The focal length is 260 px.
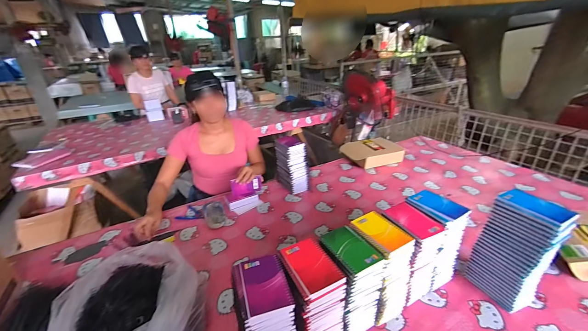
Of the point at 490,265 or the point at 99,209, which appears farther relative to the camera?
the point at 99,209

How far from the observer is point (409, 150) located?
1.742m

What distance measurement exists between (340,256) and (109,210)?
2361 mm

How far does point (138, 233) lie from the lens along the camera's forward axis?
0.975m

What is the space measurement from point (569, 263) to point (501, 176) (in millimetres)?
729

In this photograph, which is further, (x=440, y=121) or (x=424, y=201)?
(x=440, y=121)

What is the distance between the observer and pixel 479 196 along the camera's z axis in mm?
1251

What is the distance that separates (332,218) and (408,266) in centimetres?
46.6

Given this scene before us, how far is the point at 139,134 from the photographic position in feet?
8.052

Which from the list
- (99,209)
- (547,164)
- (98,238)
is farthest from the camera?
(99,209)

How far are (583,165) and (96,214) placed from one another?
10.706ft

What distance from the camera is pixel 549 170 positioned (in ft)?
4.953

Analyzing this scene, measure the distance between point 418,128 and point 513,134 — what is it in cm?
59.9

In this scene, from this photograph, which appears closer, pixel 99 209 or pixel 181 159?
pixel 181 159

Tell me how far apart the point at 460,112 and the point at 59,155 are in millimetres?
2898

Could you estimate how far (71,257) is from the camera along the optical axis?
963 millimetres

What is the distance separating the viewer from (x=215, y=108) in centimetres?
124.0

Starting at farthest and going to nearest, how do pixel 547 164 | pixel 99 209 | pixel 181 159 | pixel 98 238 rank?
1. pixel 99 209
2. pixel 547 164
3. pixel 181 159
4. pixel 98 238

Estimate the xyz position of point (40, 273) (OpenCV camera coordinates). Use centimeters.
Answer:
(-90.0, 38.4, 93.7)

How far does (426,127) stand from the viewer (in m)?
2.002

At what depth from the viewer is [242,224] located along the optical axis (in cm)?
110.3

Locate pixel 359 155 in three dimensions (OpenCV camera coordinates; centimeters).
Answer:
(38.6, -5.8, 154.6)

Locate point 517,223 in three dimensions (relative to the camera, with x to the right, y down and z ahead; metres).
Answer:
(0.564, 0.145, 0.665)
